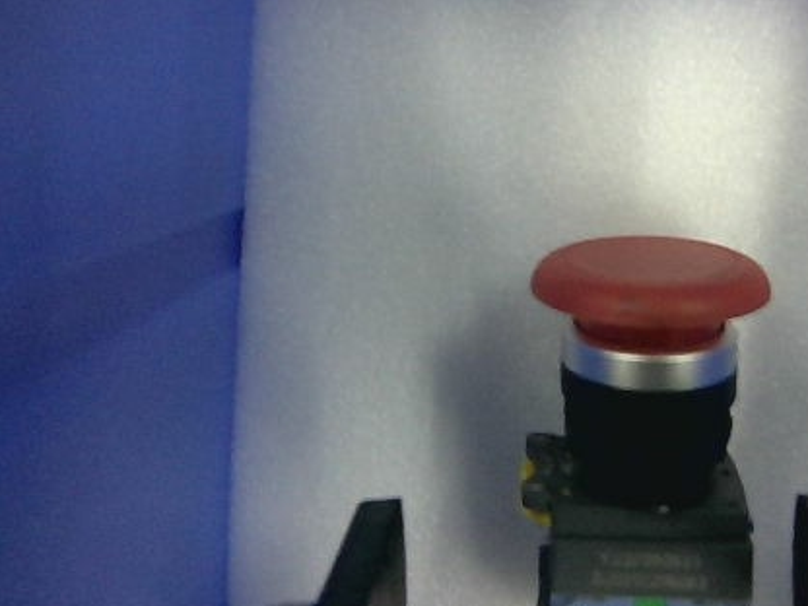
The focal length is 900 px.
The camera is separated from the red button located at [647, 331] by 14.0 cm.
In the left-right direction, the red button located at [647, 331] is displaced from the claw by 0.7 cm right.
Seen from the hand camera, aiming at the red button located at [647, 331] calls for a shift up.
